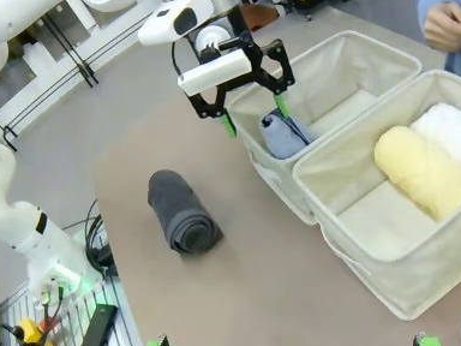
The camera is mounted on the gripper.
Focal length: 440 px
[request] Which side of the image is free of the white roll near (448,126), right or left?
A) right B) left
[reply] B) left
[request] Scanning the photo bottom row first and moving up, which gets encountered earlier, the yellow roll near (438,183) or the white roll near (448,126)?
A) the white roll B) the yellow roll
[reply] B) the yellow roll
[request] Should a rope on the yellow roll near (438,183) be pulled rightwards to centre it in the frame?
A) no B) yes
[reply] A) no
